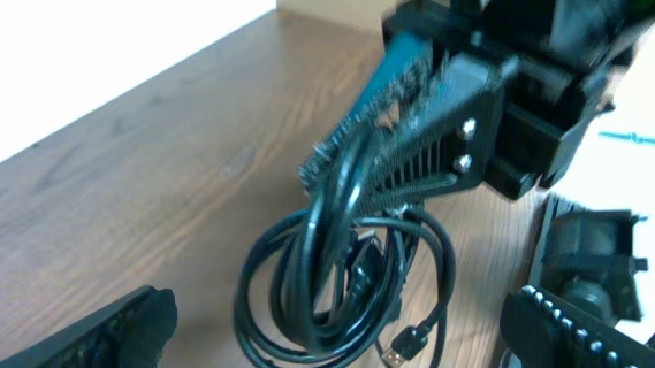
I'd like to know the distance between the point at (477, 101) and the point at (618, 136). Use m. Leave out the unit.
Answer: 0.686
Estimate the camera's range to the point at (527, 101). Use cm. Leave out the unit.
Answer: 14.8
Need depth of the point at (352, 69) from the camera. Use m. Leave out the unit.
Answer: 0.779
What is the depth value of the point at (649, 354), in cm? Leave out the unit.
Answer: 6.3
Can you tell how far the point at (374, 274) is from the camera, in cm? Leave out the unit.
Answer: 18.4
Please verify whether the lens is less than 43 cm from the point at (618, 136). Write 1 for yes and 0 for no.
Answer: 0
